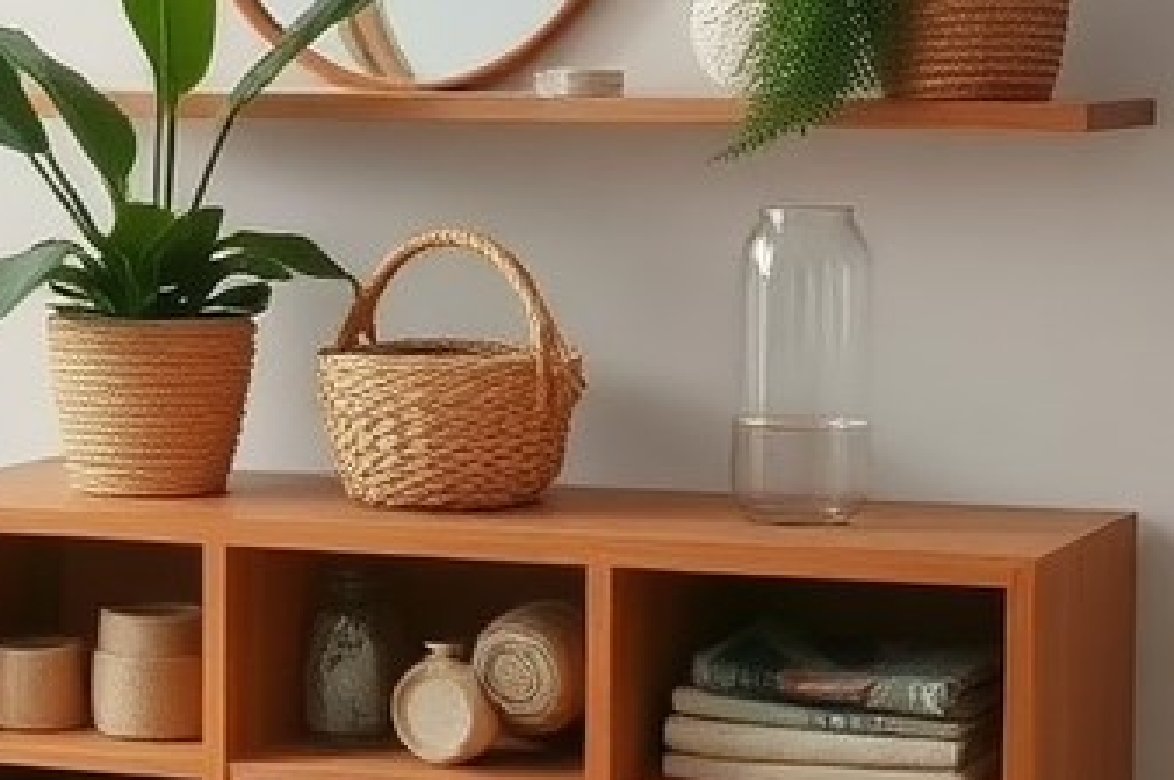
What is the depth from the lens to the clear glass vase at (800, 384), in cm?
410.2
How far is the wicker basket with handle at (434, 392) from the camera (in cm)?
403.9
